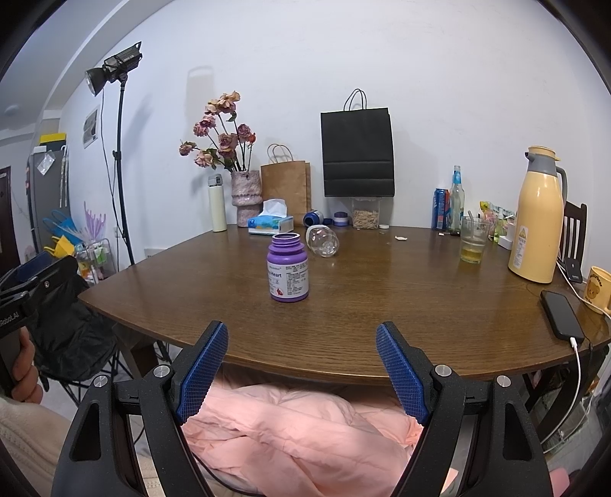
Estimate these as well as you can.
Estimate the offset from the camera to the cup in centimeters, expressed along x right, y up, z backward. 5.2, 4.5, -56.6
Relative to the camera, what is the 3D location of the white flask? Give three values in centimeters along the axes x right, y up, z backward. -35.0, 22.7, -91.3
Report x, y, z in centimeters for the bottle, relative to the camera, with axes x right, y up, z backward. -2.2, -1.5, -35.2
